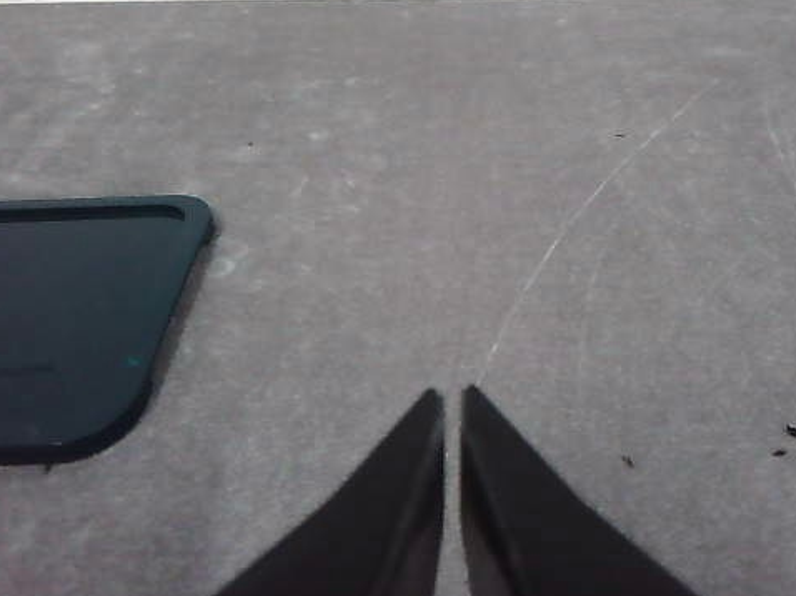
Measure the gap from the fingertips to the dark tray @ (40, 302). Use inches. Reply in plain English. About 10.3 in straight-line.
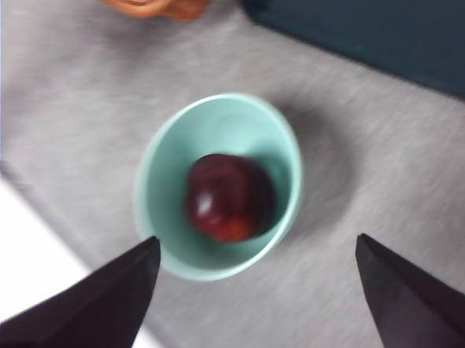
Measure the gap from the fingertips to the green bowl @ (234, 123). Use inches. Reply in plain English. About 6.1 in straight-line.
